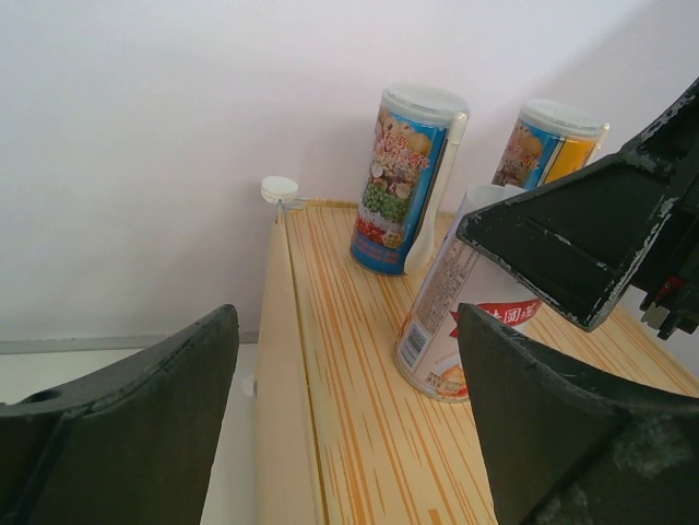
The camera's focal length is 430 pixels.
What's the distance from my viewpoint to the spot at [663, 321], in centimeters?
about 15.7 centimeters
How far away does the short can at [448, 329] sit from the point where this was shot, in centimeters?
about 23.6 centimeters
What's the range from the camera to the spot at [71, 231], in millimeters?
about 503 millimeters
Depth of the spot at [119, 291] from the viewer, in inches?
about 22.6 inches
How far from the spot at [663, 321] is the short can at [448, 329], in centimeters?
about 10.2 centimeters
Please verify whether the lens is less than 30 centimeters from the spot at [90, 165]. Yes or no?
no
